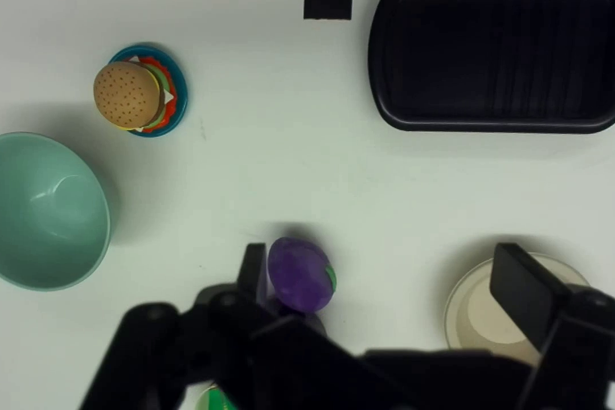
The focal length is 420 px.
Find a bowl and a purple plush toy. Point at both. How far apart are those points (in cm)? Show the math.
Bowl: pixel (31, 198), depth ≈ 49.3 cm
Purple plush toy: pixel (302, 275), depth ≈ 43.9 cm
Offset across the image ≈ 32.9 cm
Depth offset = 49.3 - 43.9 = 5.4 cm
Total distance = √(offset across the image² + depth offset²) = √(32.9² + 5.4²) = 33.3 cm
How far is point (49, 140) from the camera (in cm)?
41.7
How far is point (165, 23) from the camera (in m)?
0.461
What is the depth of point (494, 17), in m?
0.414
